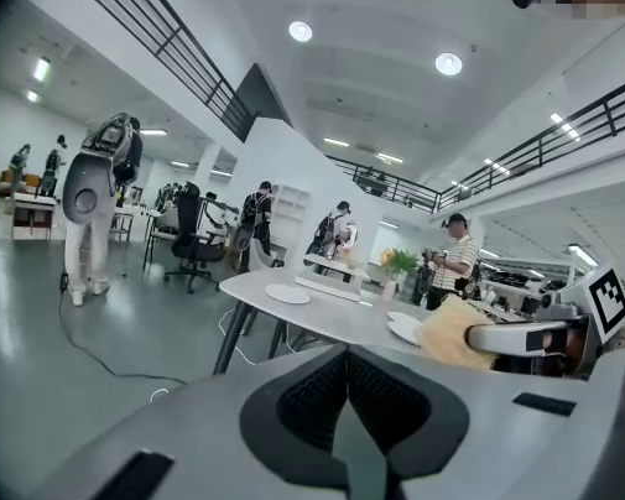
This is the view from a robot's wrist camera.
1. Compared to point (474, 316), how much farther from the lens is point (183, 352)?
92 cm.
2. Compared to point (462, 264), how much farther from the lens is point (379, 116)?
396 cm.
3. Compared to point (499, 180), how much farther from the lens is point (433, 206)?
250 cm.
4. Please compute the straight-line distance between point (462, 264) and point (391, 342).
159 cm.
